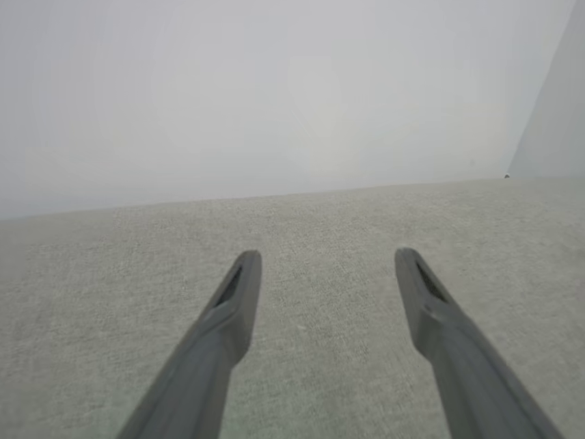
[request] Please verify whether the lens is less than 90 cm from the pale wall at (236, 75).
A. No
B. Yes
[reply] B.
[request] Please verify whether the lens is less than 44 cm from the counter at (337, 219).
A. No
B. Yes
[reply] B.
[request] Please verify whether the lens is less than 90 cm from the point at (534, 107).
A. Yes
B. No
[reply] A.
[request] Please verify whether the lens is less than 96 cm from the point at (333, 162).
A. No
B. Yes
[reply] B.
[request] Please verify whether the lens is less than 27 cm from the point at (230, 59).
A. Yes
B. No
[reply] B.
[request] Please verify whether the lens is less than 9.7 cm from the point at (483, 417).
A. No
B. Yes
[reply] B.
